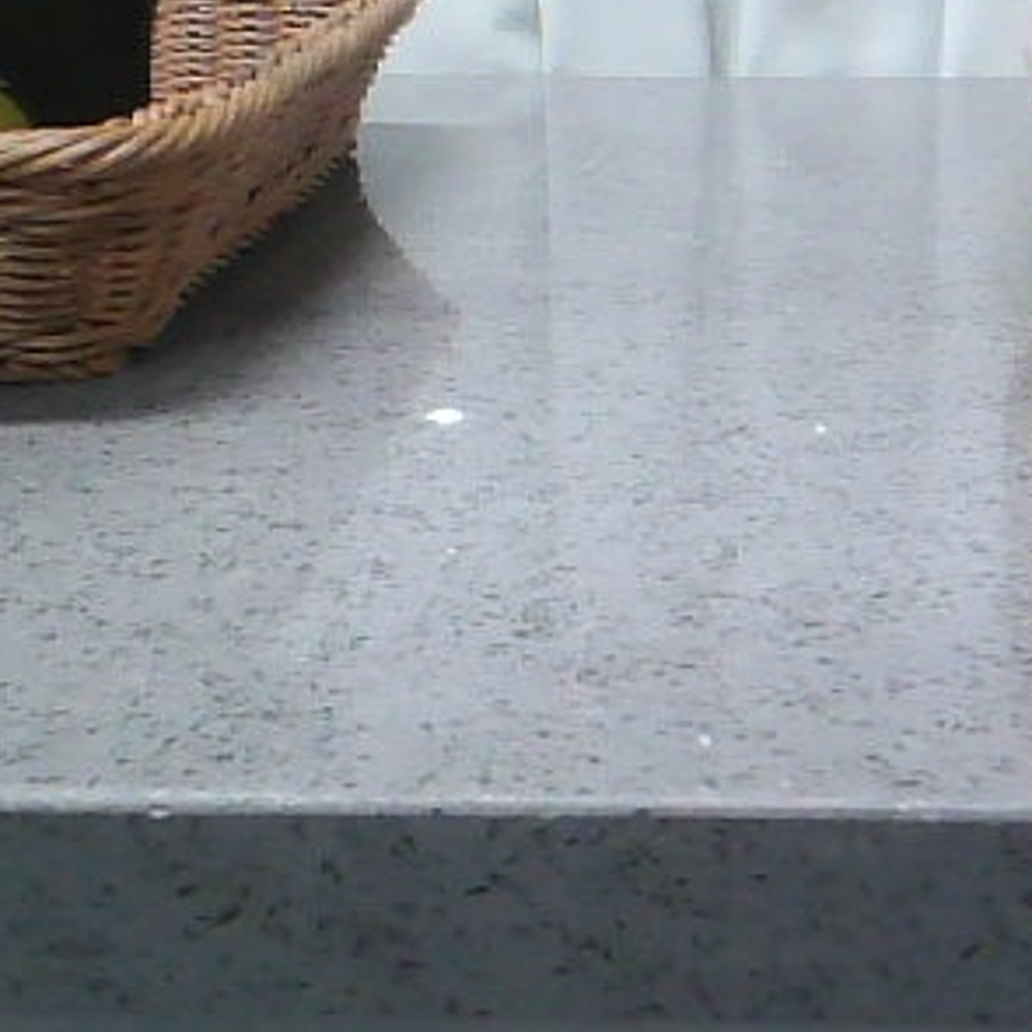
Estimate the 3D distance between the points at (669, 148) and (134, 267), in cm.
48.1
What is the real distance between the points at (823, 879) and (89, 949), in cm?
11.2
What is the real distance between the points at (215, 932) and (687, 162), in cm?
64.9
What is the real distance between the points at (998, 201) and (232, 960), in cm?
66.4
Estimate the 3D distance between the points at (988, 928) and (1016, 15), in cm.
65.0
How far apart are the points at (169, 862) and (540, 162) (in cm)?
64.9
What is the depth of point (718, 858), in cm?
25.3
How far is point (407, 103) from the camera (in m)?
0.842
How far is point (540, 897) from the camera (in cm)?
25.6
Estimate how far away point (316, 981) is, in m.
0.263
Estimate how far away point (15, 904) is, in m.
0.259
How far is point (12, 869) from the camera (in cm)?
25.6
